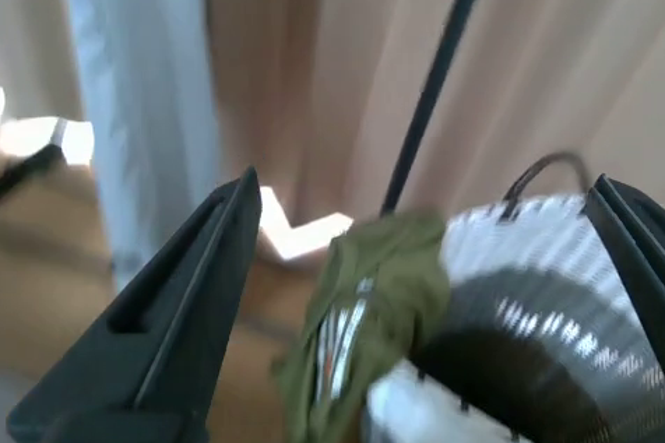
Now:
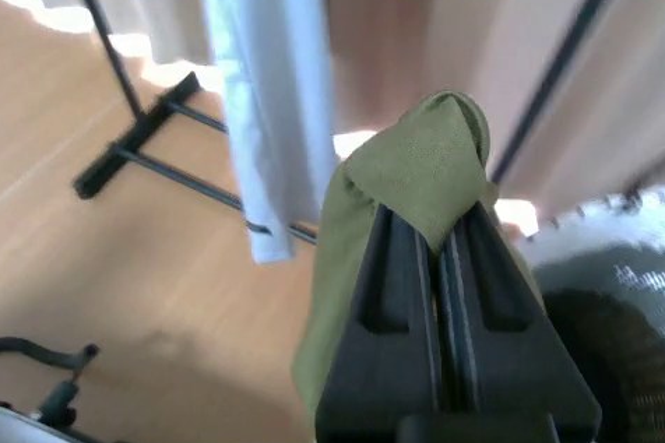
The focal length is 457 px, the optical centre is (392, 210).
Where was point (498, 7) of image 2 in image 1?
[384, 56]
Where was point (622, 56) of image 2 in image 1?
[498, 99]
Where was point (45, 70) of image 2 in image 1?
out of view
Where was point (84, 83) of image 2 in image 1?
out of view
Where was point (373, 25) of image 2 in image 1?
[263, 74]
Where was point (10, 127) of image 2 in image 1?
out of view
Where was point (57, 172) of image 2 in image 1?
out of view
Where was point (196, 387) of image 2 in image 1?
out of view
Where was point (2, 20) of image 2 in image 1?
out of view
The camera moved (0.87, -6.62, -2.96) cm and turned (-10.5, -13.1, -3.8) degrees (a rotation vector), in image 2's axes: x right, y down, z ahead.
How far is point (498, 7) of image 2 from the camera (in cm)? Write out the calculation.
Same point in image 1: (384, 56)
Lens distortion: small
With the camera's turn undone = (384, 56) rotated by (10.5, 13.1, 3.8) degrees = (509, -47)
Disparity in y = -47 - 7 = -54 px
Pixels from centre = -47 - 210 = -257 px
Depth = (focal length * move down - pixels from centre * move ahead) / disparity = (457 * (-6.62) - (-257) * (-2.96)) / (-54) = (-3025.34 - 760.72) / (-54) = -3786.06 / (-54) = 70.1 cm
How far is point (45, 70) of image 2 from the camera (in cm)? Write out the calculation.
Same point in image 1: out of view, so can't triangulate
Depth by eye ≈ 102.5 cm
